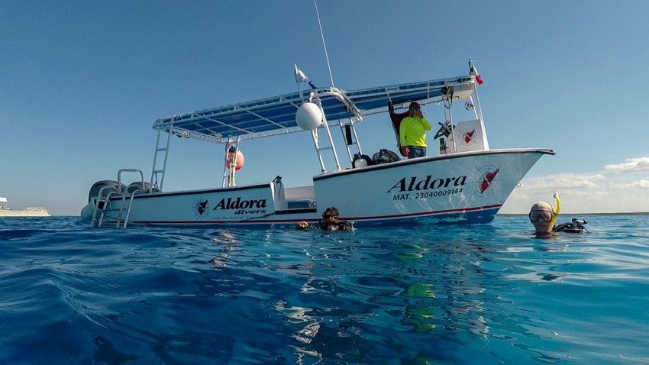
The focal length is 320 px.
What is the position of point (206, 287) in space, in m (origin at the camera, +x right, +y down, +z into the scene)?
(-0.89, 0.79, 2.43)

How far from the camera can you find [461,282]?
2.63 metres

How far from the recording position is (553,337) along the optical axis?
5.44ft

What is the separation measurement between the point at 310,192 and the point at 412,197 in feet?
15.0

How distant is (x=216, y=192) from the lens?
9.34 m

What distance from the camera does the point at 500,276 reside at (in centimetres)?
280

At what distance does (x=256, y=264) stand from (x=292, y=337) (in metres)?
1.84

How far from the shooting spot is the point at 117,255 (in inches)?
154

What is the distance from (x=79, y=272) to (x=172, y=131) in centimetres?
871

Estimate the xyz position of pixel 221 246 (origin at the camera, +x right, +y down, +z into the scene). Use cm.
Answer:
(-154, 96, 486)

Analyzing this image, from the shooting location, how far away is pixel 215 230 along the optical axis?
787cm

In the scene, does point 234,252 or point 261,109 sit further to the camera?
point 261,109

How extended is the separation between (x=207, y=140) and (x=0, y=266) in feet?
30.8

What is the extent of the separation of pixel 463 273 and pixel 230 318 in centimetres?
211

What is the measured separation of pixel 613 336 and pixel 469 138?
6.53 meters

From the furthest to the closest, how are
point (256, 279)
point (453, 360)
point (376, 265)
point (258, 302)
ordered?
point (376, 265)
point (256, 279)
point (258, 302)
point (453, 360)

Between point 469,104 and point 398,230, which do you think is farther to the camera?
point 469,104

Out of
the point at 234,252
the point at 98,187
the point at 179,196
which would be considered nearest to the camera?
the point at 234,252

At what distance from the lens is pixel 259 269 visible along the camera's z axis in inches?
123

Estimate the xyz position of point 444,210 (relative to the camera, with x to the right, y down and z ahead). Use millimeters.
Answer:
(2710, 628, 7293)

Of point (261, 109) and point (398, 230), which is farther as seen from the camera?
point (261, 109)

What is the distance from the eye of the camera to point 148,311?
1884 millimetres

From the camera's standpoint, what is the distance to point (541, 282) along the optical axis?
257cm
